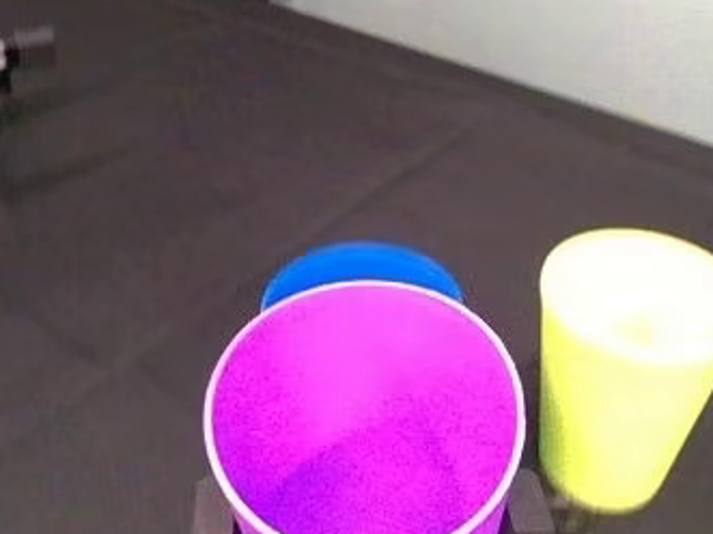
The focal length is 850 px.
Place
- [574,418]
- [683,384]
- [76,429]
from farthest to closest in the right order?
[76,429] > [574,418] > [683,384]

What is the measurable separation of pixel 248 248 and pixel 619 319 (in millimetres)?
208

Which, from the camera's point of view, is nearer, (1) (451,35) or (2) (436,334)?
(2) (436,334)

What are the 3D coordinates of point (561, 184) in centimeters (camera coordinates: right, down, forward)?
(11.3, -4.6, 47.6)

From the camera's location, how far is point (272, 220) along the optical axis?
0.452 meters

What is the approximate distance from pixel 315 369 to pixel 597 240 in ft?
0.504

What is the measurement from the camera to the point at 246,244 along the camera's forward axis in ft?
1.430

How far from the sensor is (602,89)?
2.747 feet

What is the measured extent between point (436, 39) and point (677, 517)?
73.1cm

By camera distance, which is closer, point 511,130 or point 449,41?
point 511,130

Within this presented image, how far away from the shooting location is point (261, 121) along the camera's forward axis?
540mm

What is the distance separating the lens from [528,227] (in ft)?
1.460

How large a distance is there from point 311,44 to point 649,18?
0.332m

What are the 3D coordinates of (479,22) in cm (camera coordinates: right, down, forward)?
(13.0, -26.1, 90.0)

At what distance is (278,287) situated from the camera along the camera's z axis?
0.283 m

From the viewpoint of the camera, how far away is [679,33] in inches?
29.81

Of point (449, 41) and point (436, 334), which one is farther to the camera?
point (449, 41)

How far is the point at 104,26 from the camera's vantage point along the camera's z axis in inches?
26.40

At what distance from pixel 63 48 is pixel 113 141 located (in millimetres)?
163

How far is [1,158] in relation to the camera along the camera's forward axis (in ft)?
1.665

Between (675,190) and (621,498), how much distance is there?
222mm

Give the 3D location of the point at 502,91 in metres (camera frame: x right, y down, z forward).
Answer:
(0.097, -0.117, 0.564)

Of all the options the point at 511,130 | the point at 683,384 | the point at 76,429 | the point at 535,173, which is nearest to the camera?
the point at 683,384
